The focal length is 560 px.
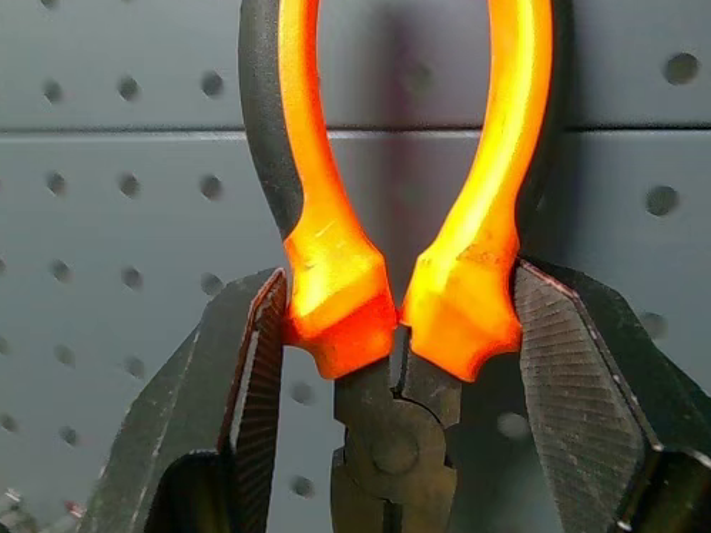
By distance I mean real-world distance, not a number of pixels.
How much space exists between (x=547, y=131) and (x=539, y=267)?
0.022 m

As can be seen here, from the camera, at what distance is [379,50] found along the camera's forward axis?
0.140m

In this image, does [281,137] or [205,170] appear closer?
[281,137]

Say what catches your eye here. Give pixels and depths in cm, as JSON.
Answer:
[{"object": "pliers", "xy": [344, 281], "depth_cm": 9.0}]

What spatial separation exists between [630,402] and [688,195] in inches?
3.29

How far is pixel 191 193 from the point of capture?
0.161m

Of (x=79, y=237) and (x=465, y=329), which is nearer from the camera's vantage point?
(x=465, y=329)

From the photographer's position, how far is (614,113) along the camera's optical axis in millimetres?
128

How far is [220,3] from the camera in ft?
0.490

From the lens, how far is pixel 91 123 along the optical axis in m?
0.168

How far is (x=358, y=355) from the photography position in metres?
0.092

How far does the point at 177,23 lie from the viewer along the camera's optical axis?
154mm

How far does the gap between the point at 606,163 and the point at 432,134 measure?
41 millimetres

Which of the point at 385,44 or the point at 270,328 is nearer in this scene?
the point at 270,328

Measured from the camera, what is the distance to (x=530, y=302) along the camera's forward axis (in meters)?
0.087

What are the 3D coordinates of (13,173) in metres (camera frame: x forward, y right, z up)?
(0.181, -0.113, 0.031)

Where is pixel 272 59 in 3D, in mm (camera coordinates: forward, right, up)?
(85, -13, 32)
